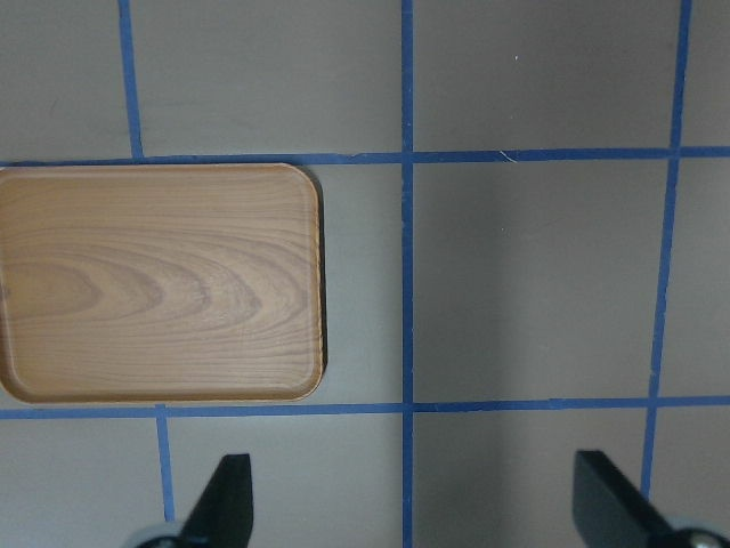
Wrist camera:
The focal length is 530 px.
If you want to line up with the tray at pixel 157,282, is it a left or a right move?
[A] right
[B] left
B
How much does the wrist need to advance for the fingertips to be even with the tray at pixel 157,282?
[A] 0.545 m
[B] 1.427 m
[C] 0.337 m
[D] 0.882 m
C
